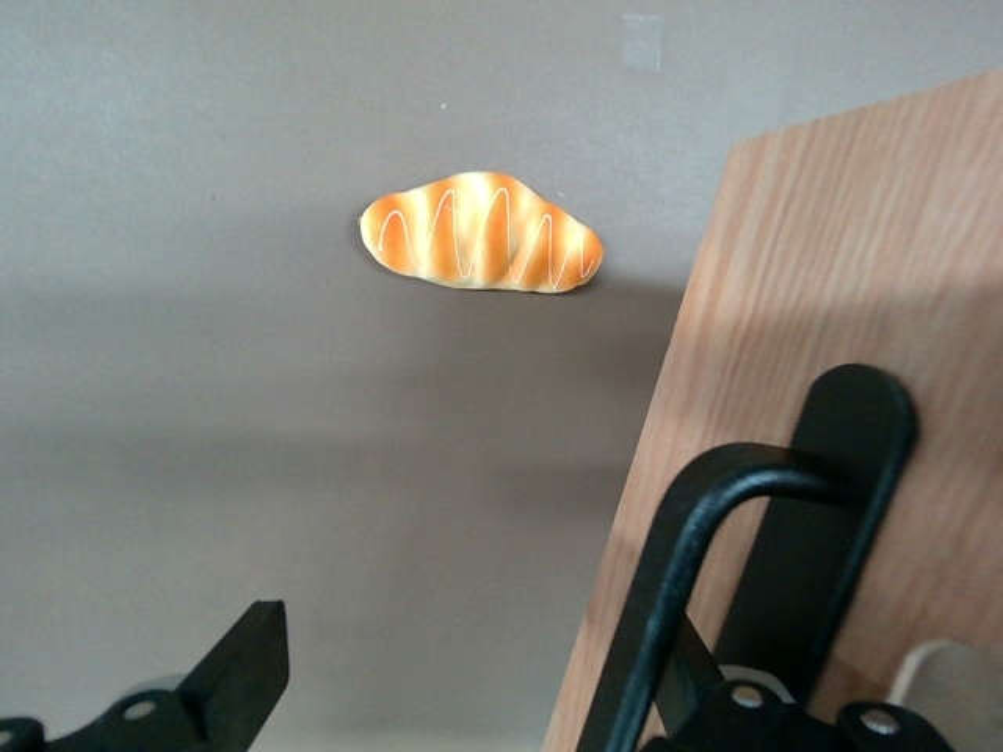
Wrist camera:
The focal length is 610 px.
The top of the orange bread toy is 1.5 inches above the table.
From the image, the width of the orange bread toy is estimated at 2.4 inches.
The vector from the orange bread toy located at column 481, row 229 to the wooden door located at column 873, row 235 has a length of 8.2 inches.
